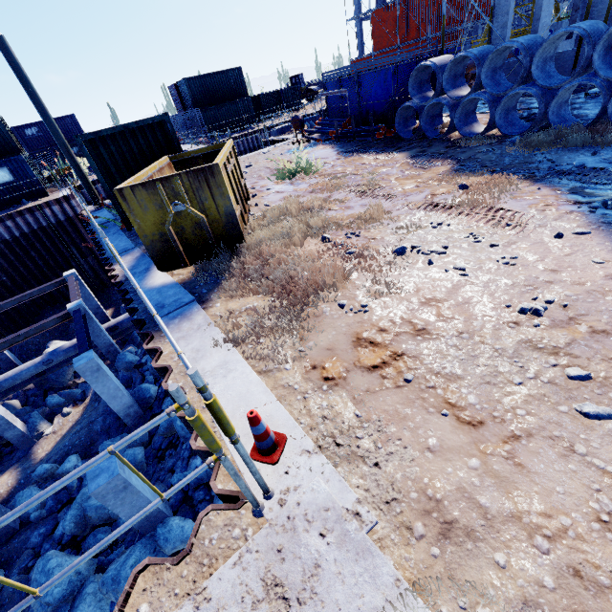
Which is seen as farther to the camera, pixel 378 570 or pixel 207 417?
pixel 207 417

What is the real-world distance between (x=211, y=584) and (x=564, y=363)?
3.26 metres

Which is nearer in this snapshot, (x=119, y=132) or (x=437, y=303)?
(x=437, y=303)

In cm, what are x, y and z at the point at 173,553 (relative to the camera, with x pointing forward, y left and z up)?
(718, 311, -580)

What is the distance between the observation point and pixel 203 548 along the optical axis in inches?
85.6

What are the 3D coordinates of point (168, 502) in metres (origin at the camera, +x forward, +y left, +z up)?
(8.30, 3.72, -5.33)

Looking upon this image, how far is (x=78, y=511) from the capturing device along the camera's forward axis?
929cm

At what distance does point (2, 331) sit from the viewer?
1980cm

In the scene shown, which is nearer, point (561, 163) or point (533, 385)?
point (533, 385)

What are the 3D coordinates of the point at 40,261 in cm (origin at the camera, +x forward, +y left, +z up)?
(1969, 1707, 286)

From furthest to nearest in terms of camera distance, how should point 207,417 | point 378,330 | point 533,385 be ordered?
point 378,330
point 207,417
point 533,385

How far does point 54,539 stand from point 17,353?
47.8 feet

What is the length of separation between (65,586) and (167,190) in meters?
9.90

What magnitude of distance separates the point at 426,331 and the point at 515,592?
215cm

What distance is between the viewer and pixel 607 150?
21.6ft

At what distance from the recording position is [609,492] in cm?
192

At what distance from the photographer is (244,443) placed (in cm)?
272

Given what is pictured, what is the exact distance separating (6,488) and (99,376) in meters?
7.29

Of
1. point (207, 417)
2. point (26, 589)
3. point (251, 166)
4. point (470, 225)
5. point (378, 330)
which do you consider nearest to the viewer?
point (26, 589)

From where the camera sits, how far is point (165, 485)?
29.1 feet

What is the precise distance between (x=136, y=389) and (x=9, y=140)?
68.8ft

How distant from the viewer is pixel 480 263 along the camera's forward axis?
13.8 ft

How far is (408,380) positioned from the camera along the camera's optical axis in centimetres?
287
